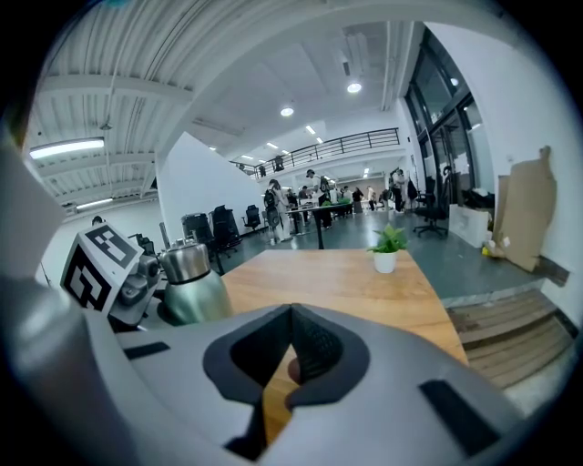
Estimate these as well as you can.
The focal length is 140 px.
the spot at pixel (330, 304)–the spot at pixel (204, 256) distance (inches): 16.4
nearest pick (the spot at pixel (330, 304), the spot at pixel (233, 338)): spot at pixel (233, 338)
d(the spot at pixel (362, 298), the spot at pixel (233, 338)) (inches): 18.2
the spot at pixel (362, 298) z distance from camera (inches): 16.0
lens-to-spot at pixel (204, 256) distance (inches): 5.2
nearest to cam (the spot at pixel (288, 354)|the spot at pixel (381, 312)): spot at pixel (288, 354)
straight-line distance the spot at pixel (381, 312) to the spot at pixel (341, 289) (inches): 6.8
